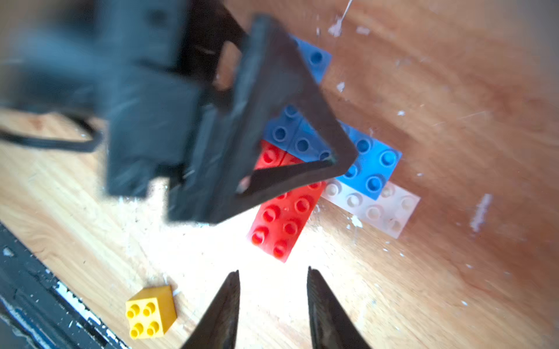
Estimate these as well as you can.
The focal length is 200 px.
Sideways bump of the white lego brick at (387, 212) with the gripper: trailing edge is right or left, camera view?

Left.

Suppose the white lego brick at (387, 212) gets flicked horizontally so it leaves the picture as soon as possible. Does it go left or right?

Right.

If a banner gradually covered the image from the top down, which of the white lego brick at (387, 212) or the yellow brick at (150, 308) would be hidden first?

The white lego brick.

